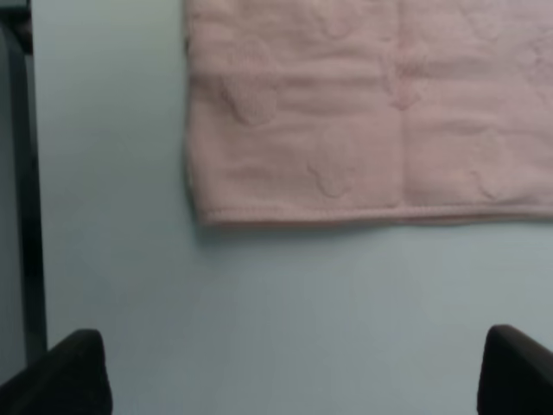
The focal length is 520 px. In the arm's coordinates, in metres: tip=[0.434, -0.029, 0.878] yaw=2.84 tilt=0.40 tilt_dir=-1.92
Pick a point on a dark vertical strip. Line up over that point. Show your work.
Dark vertical strip: pixel (22, 173)
Going straight down, the gripper lands at: (279, 271)
Error right in the picture ≈ -0.133 m
Error up in the picture ≈ 0.053 m
Picture right, in the arm's axes = (cos(yaw), sin(yaw)) = (cos(2.84), sin(2.84)) = (-0.955, 0.297)
Picture up, in the arm's axes = (-sin(yaw), cos(yaw)) = (-0.297, -0.955)
Move = error right × picture right + error up × picture up = -0.133 × (-0.955, 0.297) + 0.053 × (-0.297, -0.955) = (0.111, -0.090) m
New position = tip + move = (0.434, -0.029) + (0.111, -0.090) = (0.545, -0.119) m
Distance to move = √(0.111² + (-0.090)²) = 0.143 m
Lined up before moving (within 0.02 m)? 0.143 ≥ 0.02, so no
